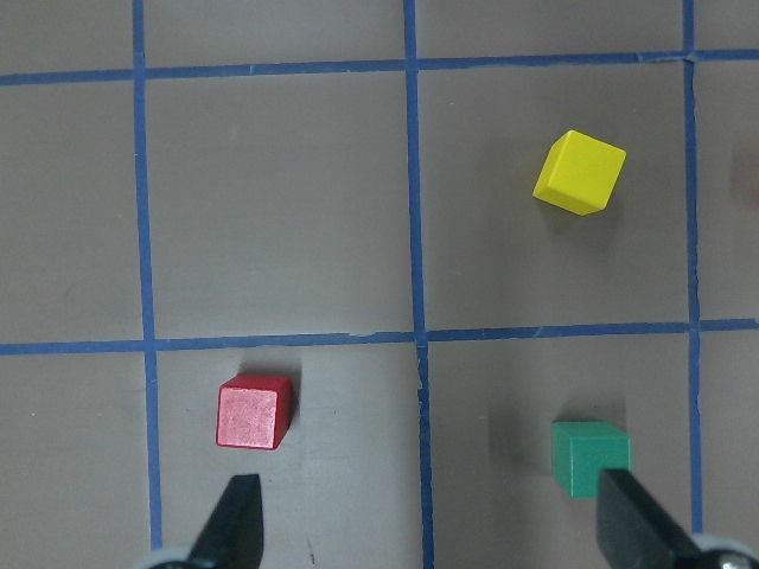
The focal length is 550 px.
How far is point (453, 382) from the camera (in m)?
0.484
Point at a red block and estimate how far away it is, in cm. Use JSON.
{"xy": [254, 402], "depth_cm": 43.6}
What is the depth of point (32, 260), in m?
0.483
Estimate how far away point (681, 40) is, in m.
0.479
